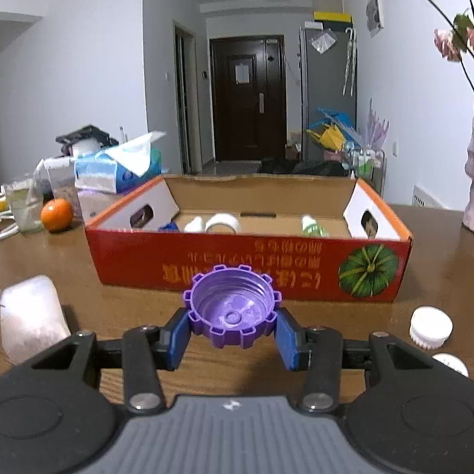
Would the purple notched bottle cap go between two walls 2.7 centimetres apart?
no
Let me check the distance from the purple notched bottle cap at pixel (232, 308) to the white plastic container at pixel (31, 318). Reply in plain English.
About 18 centimetres apart.
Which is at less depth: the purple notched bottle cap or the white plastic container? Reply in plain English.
The purple notched bottle cap is closest.
